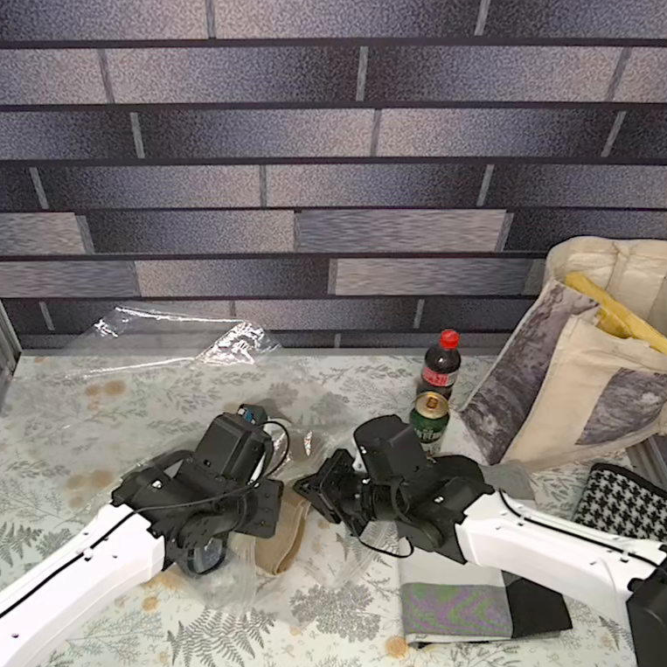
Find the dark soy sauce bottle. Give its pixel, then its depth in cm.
(441, 370), 107.7 cm
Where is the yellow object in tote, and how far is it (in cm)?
(608, 315), 93.3 cm
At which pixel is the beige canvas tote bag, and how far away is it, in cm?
(623, 330), 92.0 cm
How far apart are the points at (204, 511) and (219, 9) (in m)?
0.66
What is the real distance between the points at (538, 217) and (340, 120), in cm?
38.2
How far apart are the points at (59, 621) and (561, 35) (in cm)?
92.9
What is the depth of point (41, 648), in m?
0.47
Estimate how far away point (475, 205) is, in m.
1.04
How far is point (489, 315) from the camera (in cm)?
122.0
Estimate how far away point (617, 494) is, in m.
0.97
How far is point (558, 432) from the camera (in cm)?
97.8
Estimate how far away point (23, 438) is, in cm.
110.9
